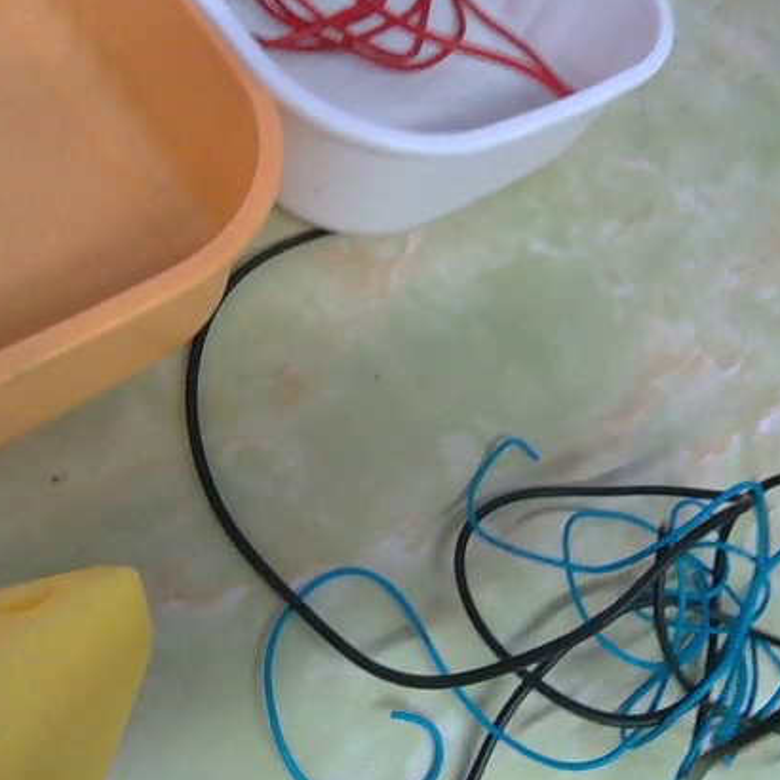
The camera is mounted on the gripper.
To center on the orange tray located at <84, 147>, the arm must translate left.
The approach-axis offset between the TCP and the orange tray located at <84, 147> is 6 inches.
